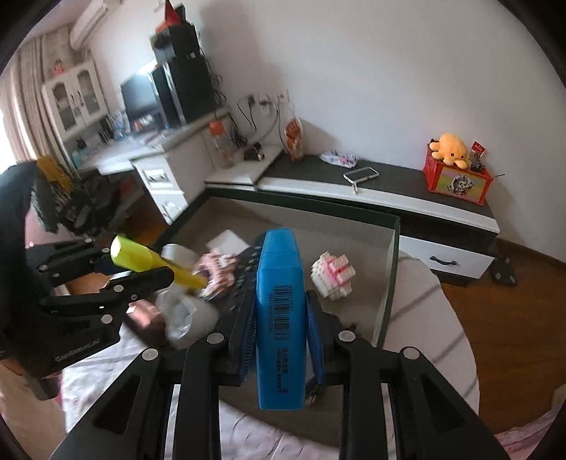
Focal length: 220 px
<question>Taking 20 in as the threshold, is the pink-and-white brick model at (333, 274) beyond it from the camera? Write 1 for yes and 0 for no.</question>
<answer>0</answer>
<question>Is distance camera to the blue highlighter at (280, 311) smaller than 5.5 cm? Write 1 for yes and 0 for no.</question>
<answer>0</answer>
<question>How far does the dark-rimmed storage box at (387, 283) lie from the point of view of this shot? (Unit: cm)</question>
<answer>18.5 cm.</answer>
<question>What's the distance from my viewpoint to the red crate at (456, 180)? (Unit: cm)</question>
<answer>68.6 cm.</answer>
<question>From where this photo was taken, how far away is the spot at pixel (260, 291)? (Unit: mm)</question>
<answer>107 mm.</answer>
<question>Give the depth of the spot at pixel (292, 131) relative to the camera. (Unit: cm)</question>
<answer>98.2 cm.</answer>
